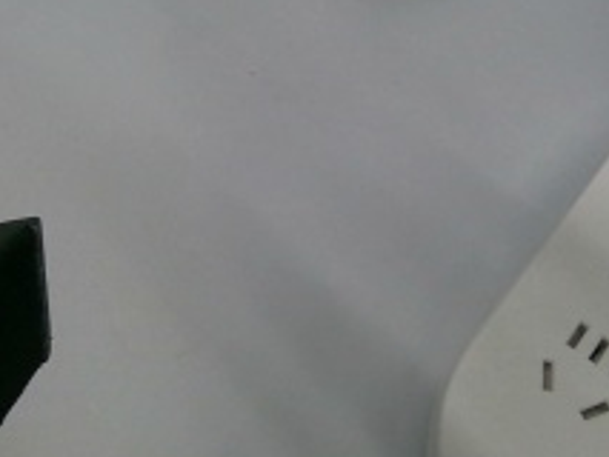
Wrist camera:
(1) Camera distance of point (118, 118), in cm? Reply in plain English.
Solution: The z-distance from the camera to point (118, 118) is 24.9 cm.
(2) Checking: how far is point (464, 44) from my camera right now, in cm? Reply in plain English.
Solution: The distance between the lens and point (464, 44) is 25.1 cm.
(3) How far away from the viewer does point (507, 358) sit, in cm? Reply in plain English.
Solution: The camera is separated from point (507, 358) by 17.1 cm.
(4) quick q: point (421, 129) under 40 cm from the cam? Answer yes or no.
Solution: yes
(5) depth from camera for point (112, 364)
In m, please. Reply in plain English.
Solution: The camera sees point (112, 364) at a depth of 0.208 m.
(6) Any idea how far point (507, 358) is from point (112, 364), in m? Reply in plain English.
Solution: The direct distance between point (507, 358) and point (112, 364) works out to 0.125 m.
